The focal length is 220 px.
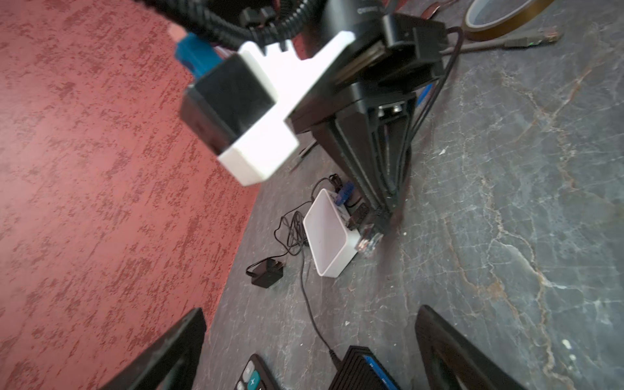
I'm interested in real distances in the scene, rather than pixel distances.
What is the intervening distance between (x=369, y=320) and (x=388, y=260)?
62mm

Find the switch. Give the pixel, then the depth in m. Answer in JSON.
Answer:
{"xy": [363, 371], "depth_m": 0.185}

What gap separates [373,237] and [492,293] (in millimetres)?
100

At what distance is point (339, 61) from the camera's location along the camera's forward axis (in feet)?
0.42

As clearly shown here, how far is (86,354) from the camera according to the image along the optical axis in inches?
16.53

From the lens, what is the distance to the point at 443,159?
23.9cm

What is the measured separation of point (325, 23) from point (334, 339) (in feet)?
0.91

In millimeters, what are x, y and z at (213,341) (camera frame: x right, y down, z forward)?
(-214, 306, 486)

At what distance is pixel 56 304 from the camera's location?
0.41 meters

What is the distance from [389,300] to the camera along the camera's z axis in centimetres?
22.1

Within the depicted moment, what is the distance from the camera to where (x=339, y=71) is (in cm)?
13.2

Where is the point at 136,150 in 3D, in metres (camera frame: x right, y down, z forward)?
(-0.409, -0.094, 0.519)

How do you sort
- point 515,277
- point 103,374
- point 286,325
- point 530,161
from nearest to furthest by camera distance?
point 515,277, point 530,161, point 286,325, point 103,374

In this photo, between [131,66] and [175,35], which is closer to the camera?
[175,35]

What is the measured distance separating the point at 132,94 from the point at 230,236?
40.6cm

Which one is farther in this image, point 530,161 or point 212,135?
point 530,161

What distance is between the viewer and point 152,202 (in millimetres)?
523

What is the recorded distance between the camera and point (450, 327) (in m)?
0.08
